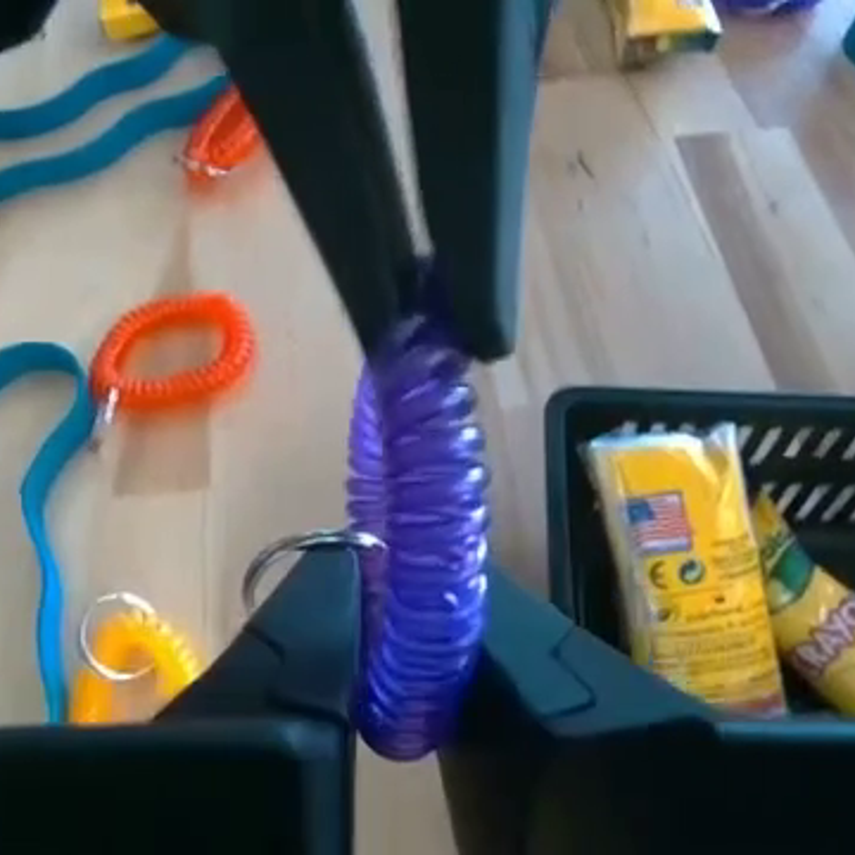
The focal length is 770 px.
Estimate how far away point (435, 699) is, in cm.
7.4
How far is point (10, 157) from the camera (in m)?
0.324
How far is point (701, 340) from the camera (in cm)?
25.4
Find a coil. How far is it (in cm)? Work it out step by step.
Position in the image: (407, 678)
Opposite edges: (407, 322), (431, 751)
Span in the image = sqrt((431 - 407)^2 + (751 - 322)^2) = 430 px
Physical span ≈ 4.2 cm
Depth = focal length * physical span / span in the image = 770 * 4.2 / 430 = 7.5 cm
